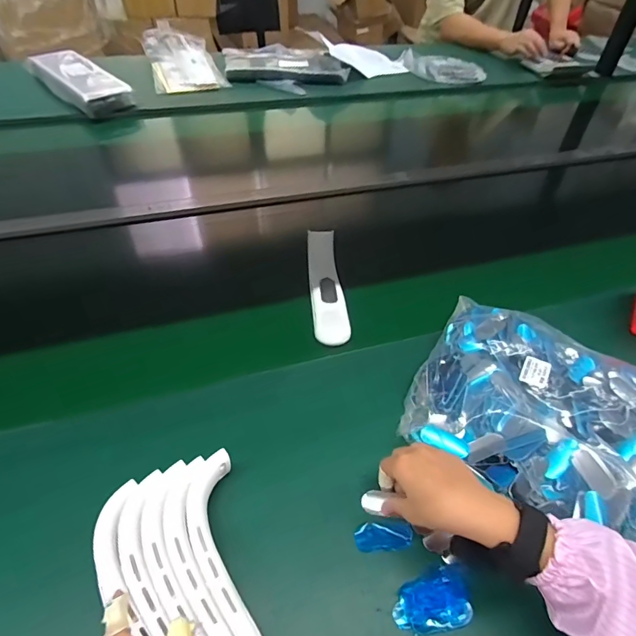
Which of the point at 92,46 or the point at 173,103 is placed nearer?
the point at 173,103

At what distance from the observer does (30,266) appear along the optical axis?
1579 mm

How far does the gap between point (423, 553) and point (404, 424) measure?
139mm

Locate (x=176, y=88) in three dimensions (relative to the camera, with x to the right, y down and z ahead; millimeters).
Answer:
(-343, -547, 1168)

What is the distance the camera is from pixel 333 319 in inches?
24.55

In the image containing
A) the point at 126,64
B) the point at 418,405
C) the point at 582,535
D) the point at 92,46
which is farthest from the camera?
the point at 92,46

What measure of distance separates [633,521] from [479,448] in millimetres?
160

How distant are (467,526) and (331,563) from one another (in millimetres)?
145

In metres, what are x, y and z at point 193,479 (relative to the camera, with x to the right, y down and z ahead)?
(-0.120, 0.159, 0.402)

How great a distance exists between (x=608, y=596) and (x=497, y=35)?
1584 mm

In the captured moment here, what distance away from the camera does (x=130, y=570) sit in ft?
1.12

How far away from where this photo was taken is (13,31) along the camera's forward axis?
222.7 centimetres

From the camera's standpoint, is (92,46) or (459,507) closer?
(459,507)

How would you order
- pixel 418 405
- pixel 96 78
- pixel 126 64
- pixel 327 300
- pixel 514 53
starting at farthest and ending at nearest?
pixel 514 53 > pixel 126 64 > pixel 96 78 > pixel 327 300 > pixel 418 405

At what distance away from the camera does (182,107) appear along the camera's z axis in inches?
44.35

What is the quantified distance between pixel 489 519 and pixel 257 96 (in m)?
1.14

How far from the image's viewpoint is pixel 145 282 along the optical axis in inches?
88.62

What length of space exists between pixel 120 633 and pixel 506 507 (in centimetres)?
31.3

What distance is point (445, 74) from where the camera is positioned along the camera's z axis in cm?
129.5

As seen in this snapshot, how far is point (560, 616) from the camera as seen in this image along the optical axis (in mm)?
319

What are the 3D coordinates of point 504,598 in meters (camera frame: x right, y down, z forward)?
(0.175, 0.262, 0.356)

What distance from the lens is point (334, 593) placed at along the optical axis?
14.66 inches

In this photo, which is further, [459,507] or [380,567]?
[380,567]
